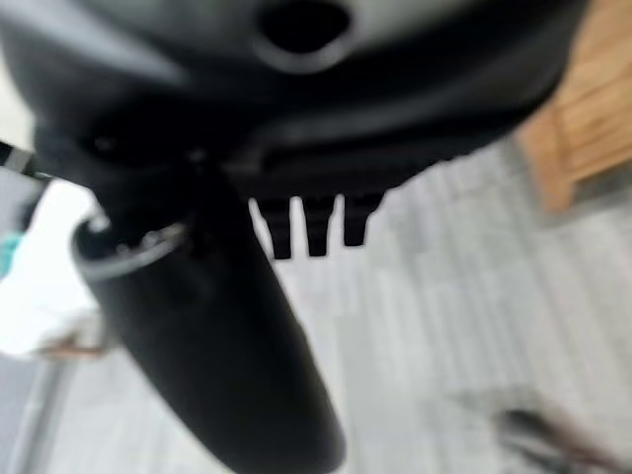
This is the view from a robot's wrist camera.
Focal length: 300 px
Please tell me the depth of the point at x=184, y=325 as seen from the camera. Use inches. 2.4 inches
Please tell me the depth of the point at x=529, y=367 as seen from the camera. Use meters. 0.617 meters
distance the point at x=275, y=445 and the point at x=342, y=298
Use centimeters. 84.9 centimeters
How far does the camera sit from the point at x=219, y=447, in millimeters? 73 millimeters
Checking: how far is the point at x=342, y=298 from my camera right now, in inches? 36.0 inches
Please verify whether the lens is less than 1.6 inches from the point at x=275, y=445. No
